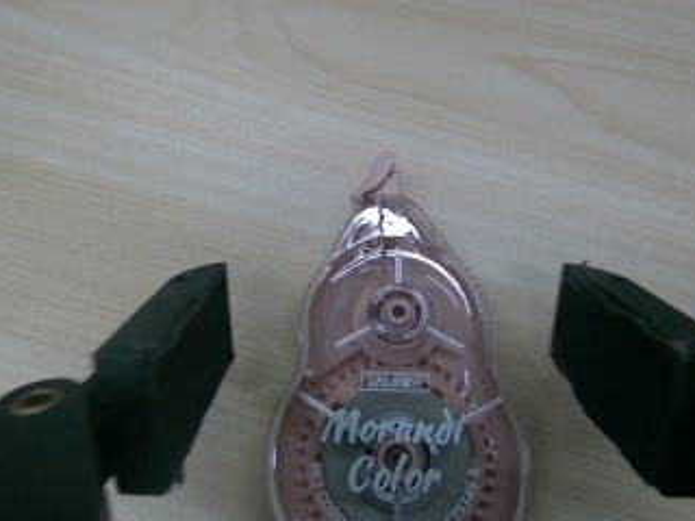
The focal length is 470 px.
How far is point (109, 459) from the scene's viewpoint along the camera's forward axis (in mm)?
65

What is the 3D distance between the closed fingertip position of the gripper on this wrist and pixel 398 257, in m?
0.01

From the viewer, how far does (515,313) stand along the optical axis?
11.6cm

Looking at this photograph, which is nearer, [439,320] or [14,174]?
[439,320]

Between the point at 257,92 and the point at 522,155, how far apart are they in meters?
0.08

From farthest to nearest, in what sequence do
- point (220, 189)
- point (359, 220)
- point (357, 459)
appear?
point (220, 189) → point (359, 220) → point (357, 459)

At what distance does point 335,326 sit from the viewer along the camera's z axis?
0.10m

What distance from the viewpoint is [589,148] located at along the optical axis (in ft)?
0.43

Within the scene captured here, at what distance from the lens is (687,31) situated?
0.14 metres

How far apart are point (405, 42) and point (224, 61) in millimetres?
56

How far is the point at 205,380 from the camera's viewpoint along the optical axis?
0.08 metres

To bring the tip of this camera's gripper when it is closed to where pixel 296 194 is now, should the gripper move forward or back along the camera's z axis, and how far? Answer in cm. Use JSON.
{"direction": "forward", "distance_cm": 1.8}

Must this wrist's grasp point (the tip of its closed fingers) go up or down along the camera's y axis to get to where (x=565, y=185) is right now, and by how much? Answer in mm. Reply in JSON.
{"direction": "up", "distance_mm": 27}

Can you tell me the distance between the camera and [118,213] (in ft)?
0.43

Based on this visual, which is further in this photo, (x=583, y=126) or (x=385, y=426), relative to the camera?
(x=583, y=126)

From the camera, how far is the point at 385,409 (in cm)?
9.2

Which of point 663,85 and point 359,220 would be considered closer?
point 359,220

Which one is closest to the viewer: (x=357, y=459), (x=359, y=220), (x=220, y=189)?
(x=357, y=459)

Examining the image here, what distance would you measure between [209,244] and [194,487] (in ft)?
0.19

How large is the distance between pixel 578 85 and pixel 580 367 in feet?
0.31

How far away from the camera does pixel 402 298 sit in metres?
0.10

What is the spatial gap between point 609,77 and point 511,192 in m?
0.05

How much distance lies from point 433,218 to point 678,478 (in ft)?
0.26

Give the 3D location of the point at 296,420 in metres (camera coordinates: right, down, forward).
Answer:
(-0.010, 0.032, 0.095)

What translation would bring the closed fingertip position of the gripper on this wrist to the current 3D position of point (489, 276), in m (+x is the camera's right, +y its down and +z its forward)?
(0.026, -0.002, 0.007)

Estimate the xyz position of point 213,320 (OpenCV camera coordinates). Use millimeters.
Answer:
(-24, 11, 84)

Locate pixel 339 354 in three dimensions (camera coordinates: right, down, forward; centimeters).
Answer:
(-0.2, 2.0, 9.8)
